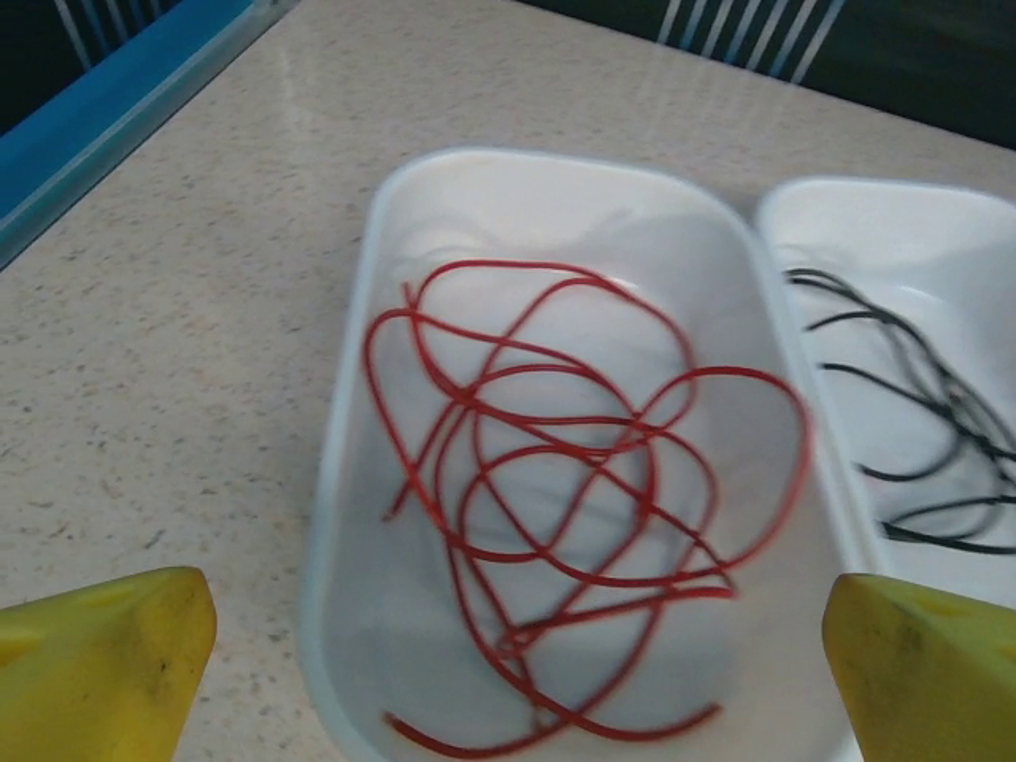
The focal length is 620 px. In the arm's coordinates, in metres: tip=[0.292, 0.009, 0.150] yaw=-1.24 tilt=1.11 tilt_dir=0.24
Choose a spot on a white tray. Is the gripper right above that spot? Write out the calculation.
White tray: pixel (386, 646)
Where the gripper would land: (444, 722)
Error right in the image ≈ -0.021 m
Error up in the image ≈ 0.022 m
Image right, in the arm's axes = (cos(yaw), sin(yaw)) = (cos(-1.24), sin(-1.24)) = (0.325, -0.946)
Image up, in the arm's axes = (-sin(yaw), cos(yaw)) = (0.946, 0.325)
Move = error right × image right + error up × image up = -0.021 × (0.325, -0.946) + 0.022 × (0.946, 0.325) = (0.014, 0.027) m
Goal = tip + move = (0.292, 0.009) + (0.014, 0.027) = (0.306, 0.036) m
Length of the move = √(0.014² + 0.027²) = 0.030 m
Lined up (within 0.02 m)? 0.030 ≥ 0.02, so no
